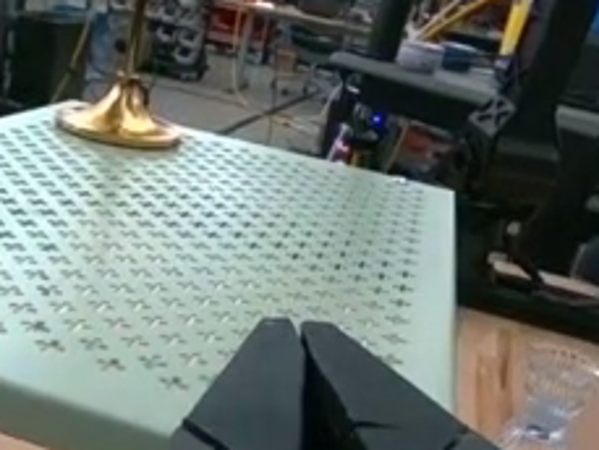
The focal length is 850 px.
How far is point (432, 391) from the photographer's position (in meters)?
0.202

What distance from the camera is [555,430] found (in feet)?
1.959

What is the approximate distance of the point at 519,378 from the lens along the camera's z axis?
669 millimetres

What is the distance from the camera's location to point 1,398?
179mm

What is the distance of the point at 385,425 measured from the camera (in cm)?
7.7

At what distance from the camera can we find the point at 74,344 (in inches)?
7.79

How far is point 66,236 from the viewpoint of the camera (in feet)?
0.858

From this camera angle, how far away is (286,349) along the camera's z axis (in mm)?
96

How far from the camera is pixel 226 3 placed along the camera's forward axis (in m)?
4.122
